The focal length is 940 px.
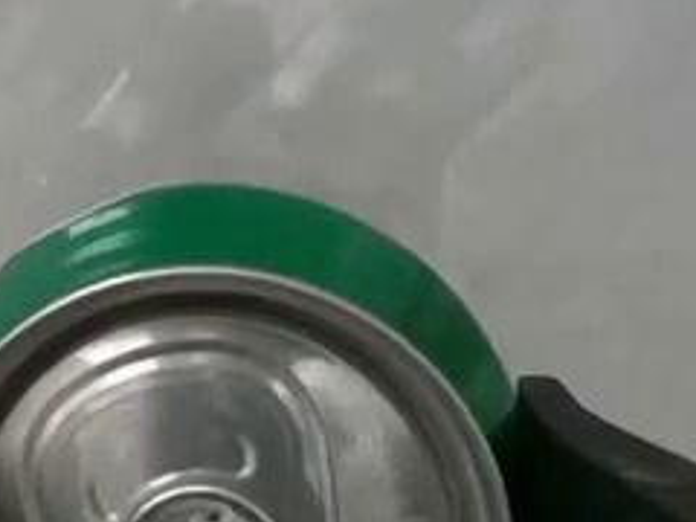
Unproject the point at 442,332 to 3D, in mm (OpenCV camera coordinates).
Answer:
(10, 8, 106)

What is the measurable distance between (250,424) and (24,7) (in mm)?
135

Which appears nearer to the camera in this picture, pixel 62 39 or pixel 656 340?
pixel 62 39

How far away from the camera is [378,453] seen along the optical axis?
0.10m

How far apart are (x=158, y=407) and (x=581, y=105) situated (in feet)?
0.49

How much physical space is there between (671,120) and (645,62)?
14 mm

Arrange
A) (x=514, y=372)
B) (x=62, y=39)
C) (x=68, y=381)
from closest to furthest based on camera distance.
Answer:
(x=68, y=381), (x=62, y=39), (x=514, y=372)

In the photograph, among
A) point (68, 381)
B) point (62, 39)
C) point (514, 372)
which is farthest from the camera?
point (514, 372)

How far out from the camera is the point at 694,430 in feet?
0.78

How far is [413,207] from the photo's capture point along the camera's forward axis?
0.22m

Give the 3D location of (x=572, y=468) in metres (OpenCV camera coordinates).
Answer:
(0.021, 0.020, 0.095)

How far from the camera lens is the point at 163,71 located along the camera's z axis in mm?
202

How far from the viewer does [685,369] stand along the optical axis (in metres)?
0.23

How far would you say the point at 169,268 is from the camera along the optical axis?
92 mm

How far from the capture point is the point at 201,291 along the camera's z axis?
3.75 inches

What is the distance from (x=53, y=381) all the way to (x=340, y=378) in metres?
0.03

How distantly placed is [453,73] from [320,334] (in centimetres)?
12.5

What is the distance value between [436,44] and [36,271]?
0.13m

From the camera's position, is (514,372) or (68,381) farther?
(514,372)

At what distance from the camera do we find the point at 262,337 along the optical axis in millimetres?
97

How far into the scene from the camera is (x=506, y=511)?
0.334 feet

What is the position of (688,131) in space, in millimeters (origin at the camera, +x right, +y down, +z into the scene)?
(71, -28, 223)
